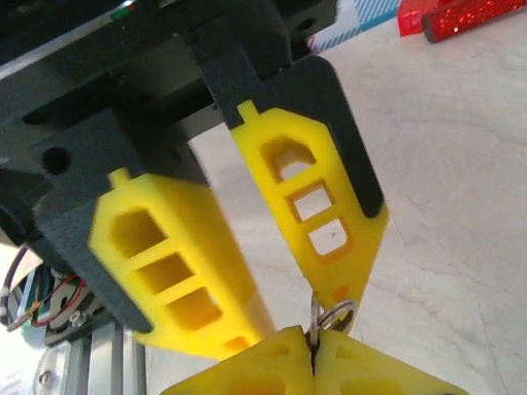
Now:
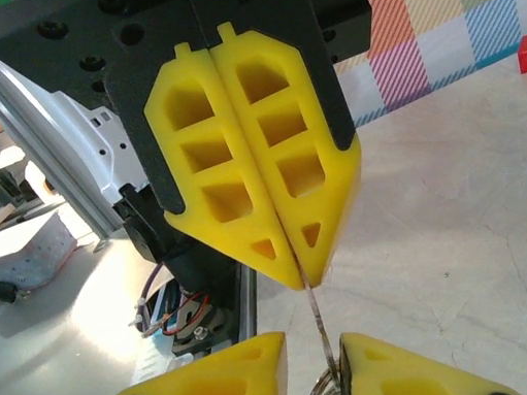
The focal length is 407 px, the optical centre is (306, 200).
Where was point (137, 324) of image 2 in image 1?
[1, 317]
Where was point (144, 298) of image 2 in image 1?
[8, 287]
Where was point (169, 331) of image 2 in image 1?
[40, 321]
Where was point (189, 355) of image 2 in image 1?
[65, 344]
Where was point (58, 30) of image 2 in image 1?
moved
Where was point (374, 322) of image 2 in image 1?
[265, 287]
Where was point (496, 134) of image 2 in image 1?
[378, 95]
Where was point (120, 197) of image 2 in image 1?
out of view
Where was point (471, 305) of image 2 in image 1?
hidden
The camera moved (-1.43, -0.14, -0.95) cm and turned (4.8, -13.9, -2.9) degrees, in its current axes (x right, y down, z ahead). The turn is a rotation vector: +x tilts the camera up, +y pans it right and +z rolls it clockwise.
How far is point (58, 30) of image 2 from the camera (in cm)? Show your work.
In image 1: it moved, so can't triangulate
Depth by eye ≈ 10.0 cm
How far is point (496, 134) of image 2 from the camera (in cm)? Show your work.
In image 1: (378, 95)
Lens distortion: small
With the camera's turn undone = (378, 95) rotated by (-4.8, 13.9, 2.9) degrees = (489, 131)
Shift in x = 489 - 496 = -7 px, too small to triangulate
Depth by eye ≈ 47.0 cm
